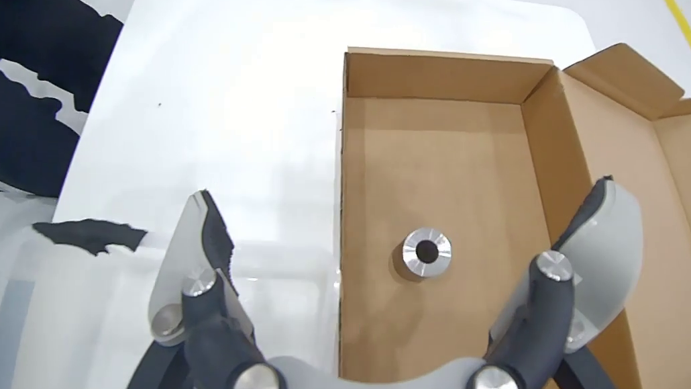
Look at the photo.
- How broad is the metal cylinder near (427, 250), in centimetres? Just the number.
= 3.8
